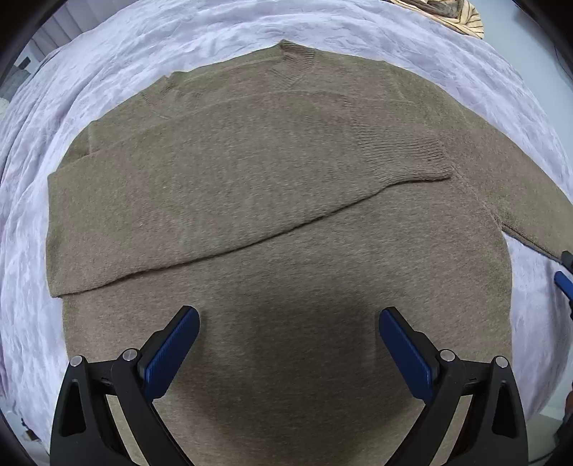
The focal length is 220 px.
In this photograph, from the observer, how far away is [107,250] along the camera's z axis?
0.468ft

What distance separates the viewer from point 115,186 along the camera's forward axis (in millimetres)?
155

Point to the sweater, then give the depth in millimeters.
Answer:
(279, 222), 136 millimeters

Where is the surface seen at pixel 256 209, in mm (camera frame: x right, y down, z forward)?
(-20, -23, 140)

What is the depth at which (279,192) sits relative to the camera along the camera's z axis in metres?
0.141

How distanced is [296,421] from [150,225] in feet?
0.560

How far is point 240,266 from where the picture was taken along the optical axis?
0.133 meters

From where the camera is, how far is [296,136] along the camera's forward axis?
5.96 inches

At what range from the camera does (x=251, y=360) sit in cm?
11.9

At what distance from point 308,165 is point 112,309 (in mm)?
189

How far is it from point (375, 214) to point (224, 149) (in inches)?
4.61

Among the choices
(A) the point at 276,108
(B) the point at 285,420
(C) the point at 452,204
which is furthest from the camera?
(A) the point at 276,108

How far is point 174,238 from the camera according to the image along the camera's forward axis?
0.140m

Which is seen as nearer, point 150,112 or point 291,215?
point 291,215

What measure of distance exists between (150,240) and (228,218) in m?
0.064

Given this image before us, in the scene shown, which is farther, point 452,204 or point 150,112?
point 150,112

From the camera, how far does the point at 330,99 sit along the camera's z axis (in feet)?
0.515

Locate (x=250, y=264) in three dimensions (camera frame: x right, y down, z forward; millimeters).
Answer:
(-23, 12, 133)
